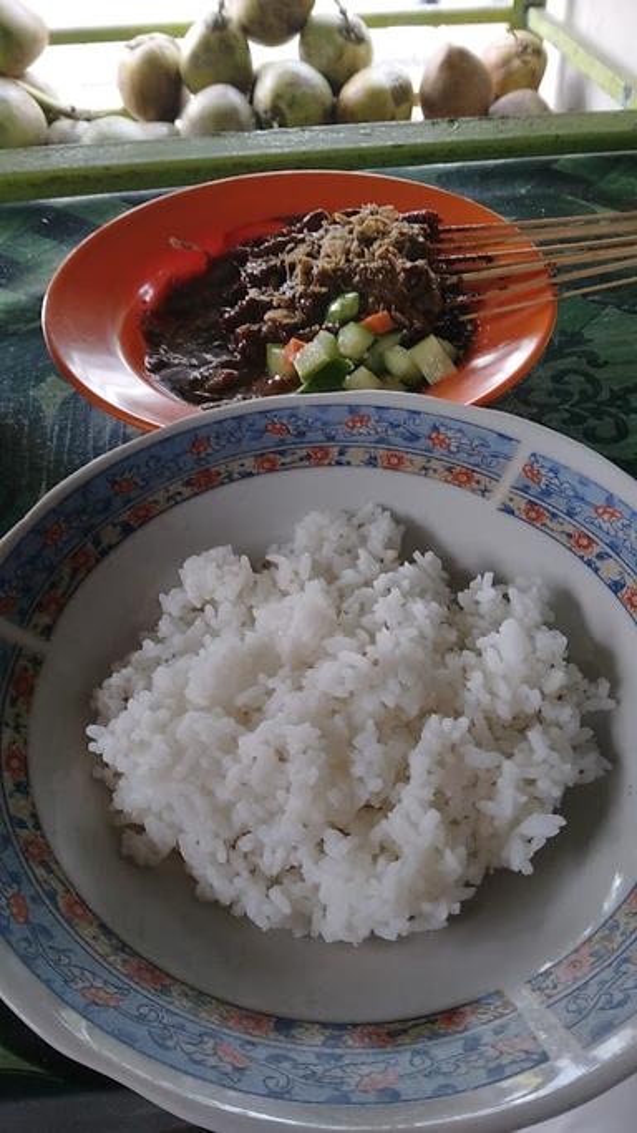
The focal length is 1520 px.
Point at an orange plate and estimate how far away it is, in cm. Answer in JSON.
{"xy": [218, 221], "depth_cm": 62.9}
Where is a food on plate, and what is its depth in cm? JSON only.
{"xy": [342, 734], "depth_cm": 43.9}
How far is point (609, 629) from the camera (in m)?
0.455
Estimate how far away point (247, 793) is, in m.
0.435
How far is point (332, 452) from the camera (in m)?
0.484
